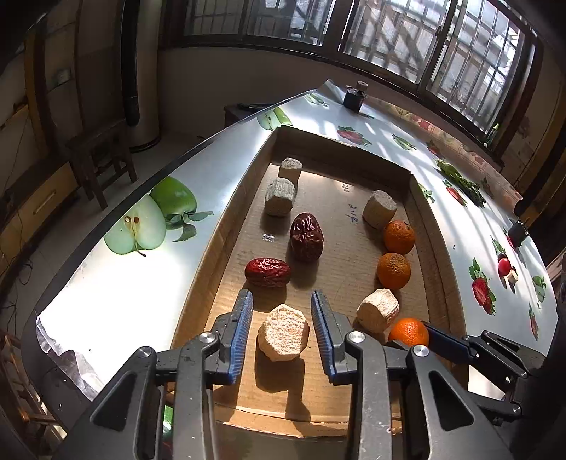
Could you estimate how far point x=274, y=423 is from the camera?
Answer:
Roughly 96 mm from the viewpoint.
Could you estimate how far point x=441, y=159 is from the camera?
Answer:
Roughly 492 mm from the viewpoint.
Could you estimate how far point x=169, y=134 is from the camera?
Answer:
Roughly 1615 mm from the viewpoint.
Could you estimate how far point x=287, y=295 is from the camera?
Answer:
Roughly 153 mm from the viewpoint.
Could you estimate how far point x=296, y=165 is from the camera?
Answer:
Roughly 218 mm from the viewpoint.
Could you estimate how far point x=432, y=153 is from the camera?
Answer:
Roughly 496 mm from the viewpoint.
